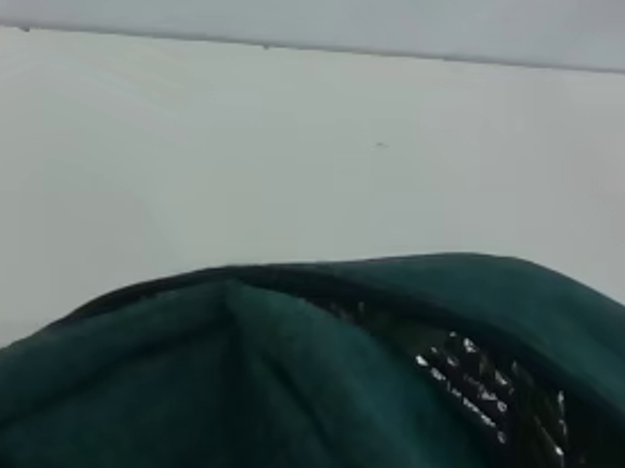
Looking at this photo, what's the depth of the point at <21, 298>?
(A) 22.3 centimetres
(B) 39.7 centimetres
B
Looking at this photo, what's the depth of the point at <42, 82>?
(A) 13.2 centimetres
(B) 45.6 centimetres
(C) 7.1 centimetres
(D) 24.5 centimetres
B
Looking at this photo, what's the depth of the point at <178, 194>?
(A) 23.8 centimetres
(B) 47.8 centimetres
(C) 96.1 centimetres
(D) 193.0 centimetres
B
